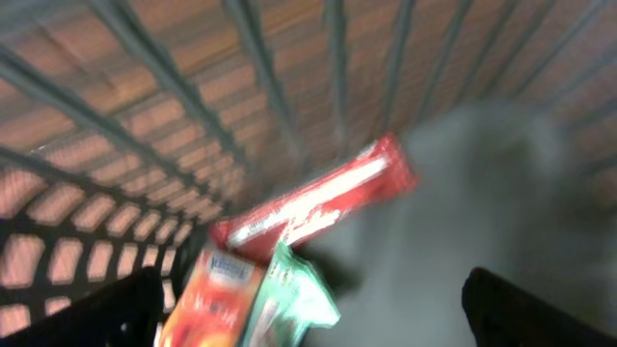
Input: To get the red packet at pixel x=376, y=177 to the thin orange snack bar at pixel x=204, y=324, which way does it have to go in the frame: down or up?
Output: down
Input: Keeping the gripper fixed, which way in the image must the thin orange snack bar be moved to line up with it: left or right?
Output: right
Input: Which sideways direction, as seen in the image, moves the gripper toward the red packet?
Output: right
